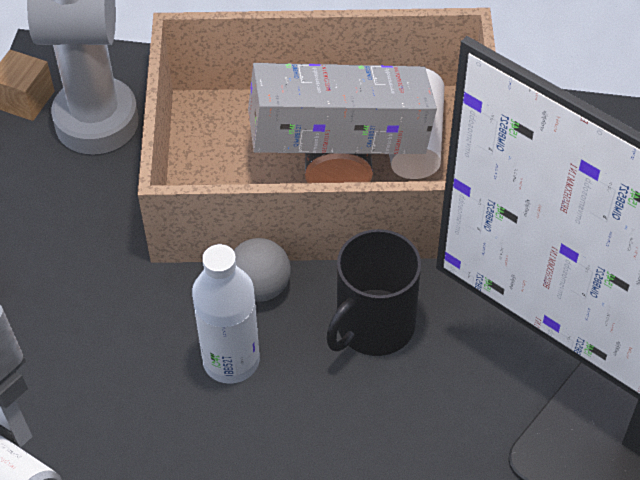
1. Tell me the distance between the camera and the box at (340, 109). Reply in plain English.
1.37 m.
2. How far is the mug at (375, 274) from me, looking through this camera? Reply in plain English.
Roughly 1.40 m.
3. Given the bottle at (226, 317) and the block at (24, 84), return the one farther from the camera. Reply in plain English.
The more distant is the block.
